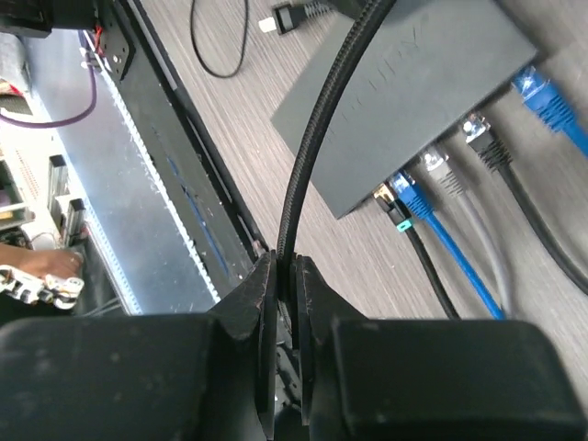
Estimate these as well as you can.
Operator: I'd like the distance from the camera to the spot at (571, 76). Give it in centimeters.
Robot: 17 centimetres
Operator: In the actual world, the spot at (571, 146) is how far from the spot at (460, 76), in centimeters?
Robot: 7 centimetres
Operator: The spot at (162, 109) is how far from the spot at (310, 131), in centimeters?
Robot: 38 centimetres
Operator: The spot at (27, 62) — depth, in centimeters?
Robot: 77 centimetres
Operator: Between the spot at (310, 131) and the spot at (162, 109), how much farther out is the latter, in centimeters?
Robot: 32 centimetres
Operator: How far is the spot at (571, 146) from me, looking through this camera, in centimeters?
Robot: 18 centimetres
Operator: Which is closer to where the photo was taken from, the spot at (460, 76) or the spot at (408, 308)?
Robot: The spot at (460, 76)
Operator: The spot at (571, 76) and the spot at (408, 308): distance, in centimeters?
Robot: 18 centimetres
